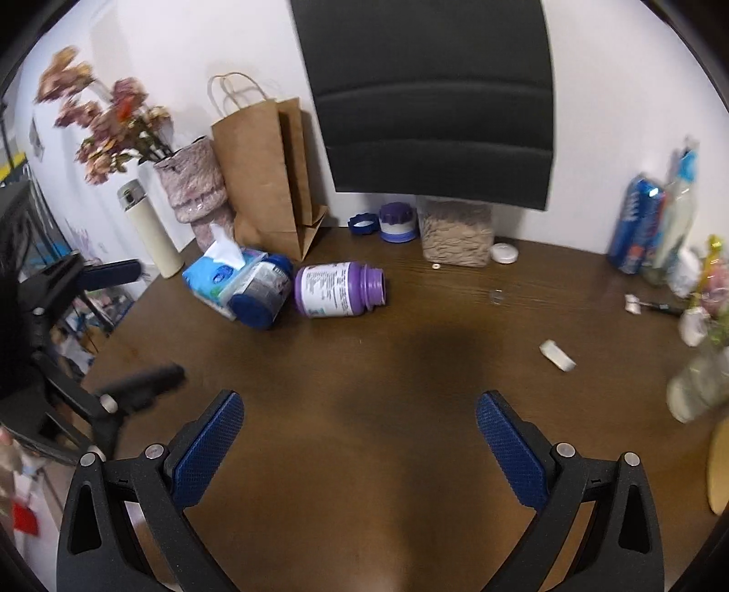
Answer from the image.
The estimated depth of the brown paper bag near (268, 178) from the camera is thirty-eight centimetres.
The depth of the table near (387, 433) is twenty-four centimetres.
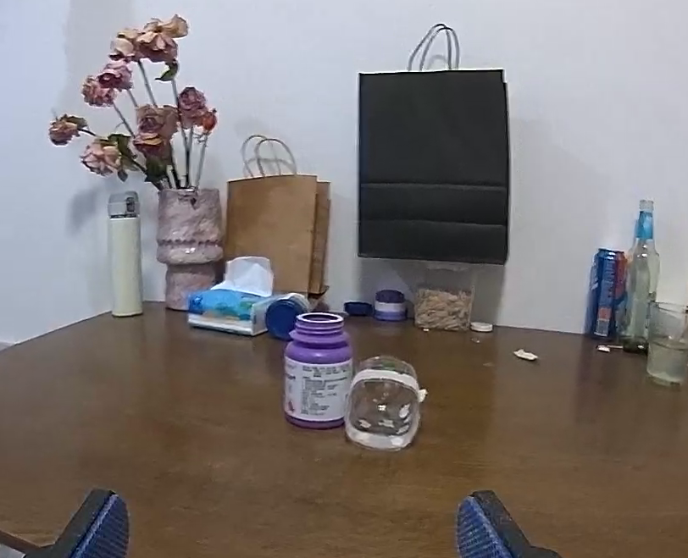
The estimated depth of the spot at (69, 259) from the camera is one hundred fifteen centimetres.
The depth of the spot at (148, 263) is one hundred eight centimetres.
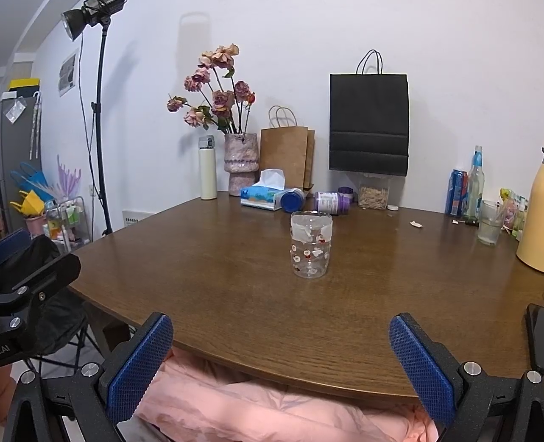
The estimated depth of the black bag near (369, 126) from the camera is seventy-two centimetres.
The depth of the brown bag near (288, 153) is eighty-nine centimetres.
